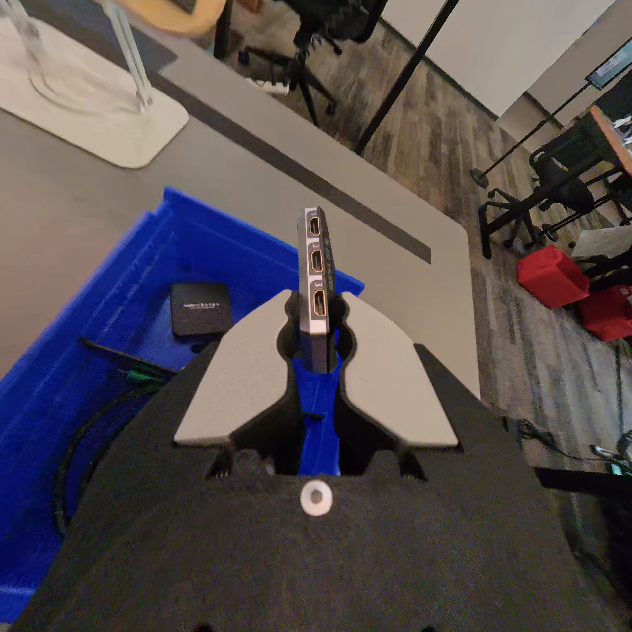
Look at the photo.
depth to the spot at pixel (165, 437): 63 millimetres.
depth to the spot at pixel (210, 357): 85 millimetres.
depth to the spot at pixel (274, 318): 104 millimetres.
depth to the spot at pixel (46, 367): 167 millimetres.
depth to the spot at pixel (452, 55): 3295 millimetres.
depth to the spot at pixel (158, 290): 287 millimetres.
